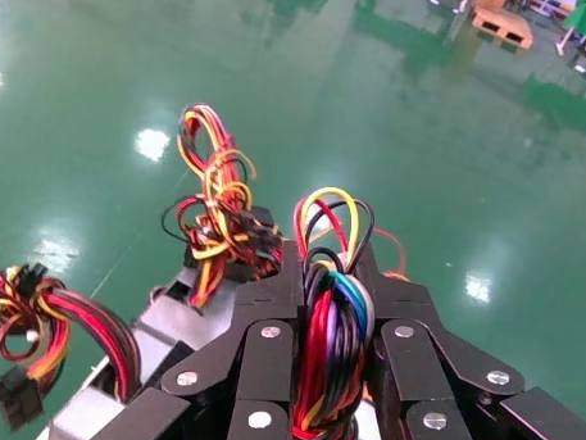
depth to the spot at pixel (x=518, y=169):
3088 millimeters
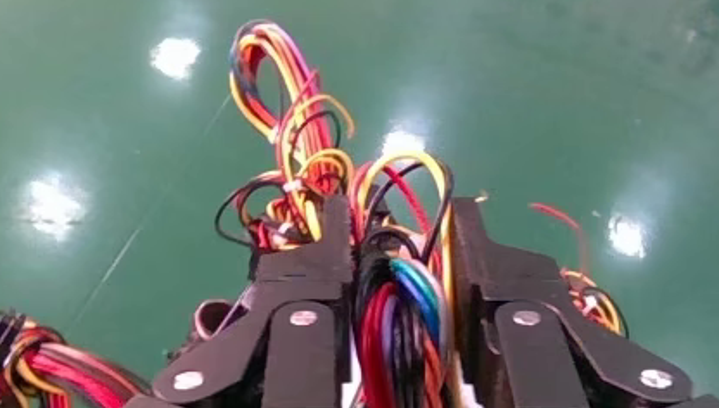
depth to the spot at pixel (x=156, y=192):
1691 millimeters
